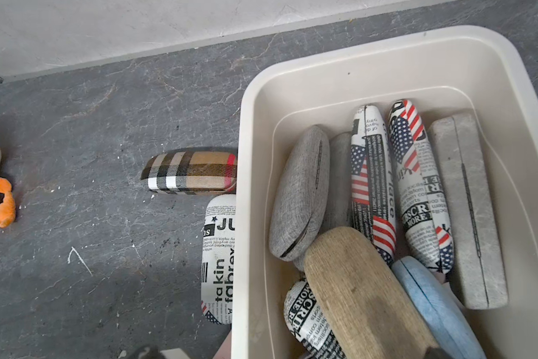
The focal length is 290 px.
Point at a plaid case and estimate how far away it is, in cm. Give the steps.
Pixel: (186, 171)
Opposite edges: (188, 149), (189, 193)
Size in pixels = √((189 − 188)² + (193 − 149)²) = 44 px
True size ≈ 6.6 cm
Distance from the camera = focal length × true size / size in pixels = 290 × 6.6 / 44 = 43.5 cm
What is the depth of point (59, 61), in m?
0.64
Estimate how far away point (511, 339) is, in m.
0.24
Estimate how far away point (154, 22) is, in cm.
55.8
